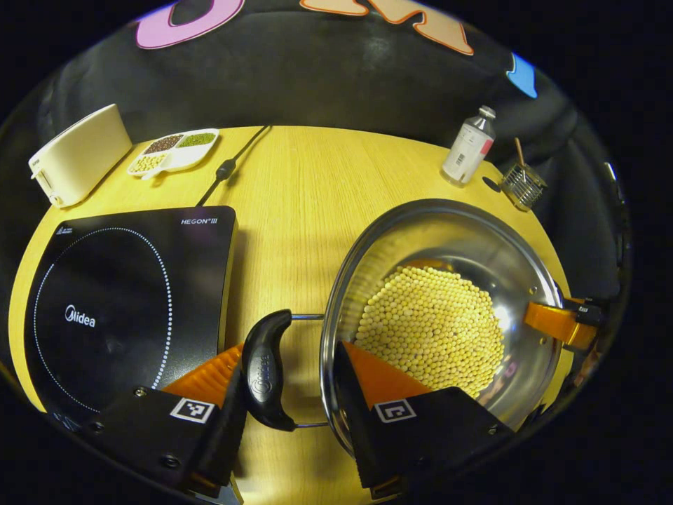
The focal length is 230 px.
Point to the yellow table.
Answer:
[296,182]

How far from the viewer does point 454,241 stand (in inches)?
8.01

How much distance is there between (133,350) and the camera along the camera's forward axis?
0.089m

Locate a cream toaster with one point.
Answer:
(78, 156)

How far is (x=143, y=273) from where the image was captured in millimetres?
126

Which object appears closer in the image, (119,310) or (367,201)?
(119,310)

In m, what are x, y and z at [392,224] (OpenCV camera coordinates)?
(0.041, -0.023, 0.160)

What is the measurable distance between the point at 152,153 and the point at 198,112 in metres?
0.141

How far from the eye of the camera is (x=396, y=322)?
181mm

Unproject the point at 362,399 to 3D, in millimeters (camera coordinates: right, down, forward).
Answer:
(14, 70, 76)

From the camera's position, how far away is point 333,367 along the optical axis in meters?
0.105

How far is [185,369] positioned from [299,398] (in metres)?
0.094

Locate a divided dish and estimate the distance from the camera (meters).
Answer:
(173,149), 0.266 meters

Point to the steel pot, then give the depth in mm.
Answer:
[443,308], 196 mm

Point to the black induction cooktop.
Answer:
(127, 294)

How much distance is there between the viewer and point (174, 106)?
0.874ft

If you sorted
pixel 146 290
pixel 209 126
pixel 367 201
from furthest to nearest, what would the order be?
pixel 209 126
pixel 367 201
pixel 146 290

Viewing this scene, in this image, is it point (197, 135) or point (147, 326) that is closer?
point (147, 326)

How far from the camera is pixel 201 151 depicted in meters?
0.272

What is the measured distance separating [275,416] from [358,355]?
0.060m

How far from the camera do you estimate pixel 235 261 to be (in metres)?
0.201

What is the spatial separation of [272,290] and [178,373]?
11.5 cm
